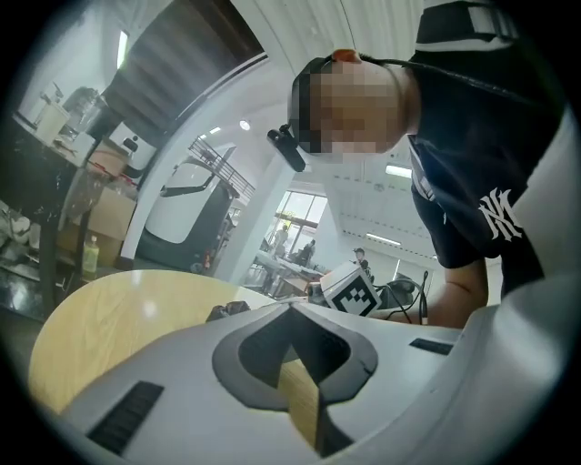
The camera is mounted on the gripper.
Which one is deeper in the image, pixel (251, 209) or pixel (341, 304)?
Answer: pixel (251, 209)
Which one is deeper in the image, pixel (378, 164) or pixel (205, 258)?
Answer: pixel (378, 164)
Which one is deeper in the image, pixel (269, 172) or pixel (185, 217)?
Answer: pixel (269, 172)
